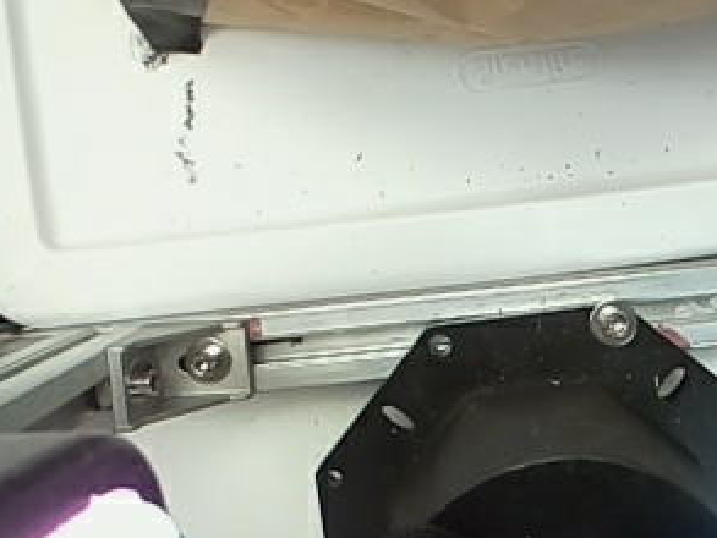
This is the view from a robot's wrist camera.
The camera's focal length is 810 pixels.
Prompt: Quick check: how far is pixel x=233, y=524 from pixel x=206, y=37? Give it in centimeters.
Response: Estimated: 18.9 cm.

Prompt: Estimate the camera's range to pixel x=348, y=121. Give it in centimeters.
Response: It's roughly 29.3 cm from the lens.

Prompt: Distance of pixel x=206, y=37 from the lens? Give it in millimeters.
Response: Around 297 mm.

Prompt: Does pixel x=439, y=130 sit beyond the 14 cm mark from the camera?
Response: Yes

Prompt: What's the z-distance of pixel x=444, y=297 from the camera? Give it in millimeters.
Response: 296 mm.

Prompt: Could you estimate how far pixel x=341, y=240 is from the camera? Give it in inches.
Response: I'd estimate 11.7 in.

